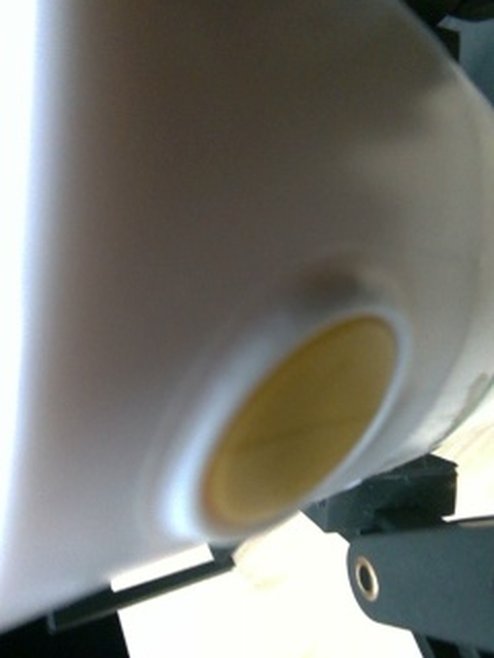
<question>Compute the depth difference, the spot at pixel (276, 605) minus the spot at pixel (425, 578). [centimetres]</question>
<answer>22.5 cm</answer>
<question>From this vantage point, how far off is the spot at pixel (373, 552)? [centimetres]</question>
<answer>7.0 cm</answer>
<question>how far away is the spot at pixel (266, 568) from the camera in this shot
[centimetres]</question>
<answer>29.4 cm</answer>
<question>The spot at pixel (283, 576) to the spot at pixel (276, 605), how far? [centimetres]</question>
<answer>2.1 cm</answer>
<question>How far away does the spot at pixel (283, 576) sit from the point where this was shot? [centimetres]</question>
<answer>28.2 cm</answer>
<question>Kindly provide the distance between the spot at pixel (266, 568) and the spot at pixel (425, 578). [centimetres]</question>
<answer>26.5 cm</answer>
